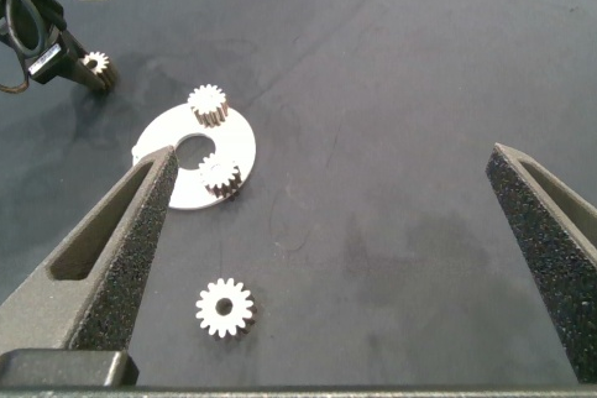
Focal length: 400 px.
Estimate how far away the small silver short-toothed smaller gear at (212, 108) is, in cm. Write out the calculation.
Real span ≈ 4.6 cm
Opposite edges: (199, 88), (221, 122)
Span in pixels = √((221 - 199)² + (122 - 88)²) = 40 px
Depth = focal length · real span / span in pixels = 400 · 4.6 / 40 = 46.0 cm
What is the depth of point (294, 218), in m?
0.419
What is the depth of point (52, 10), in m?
0.419
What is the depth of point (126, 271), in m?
0.086
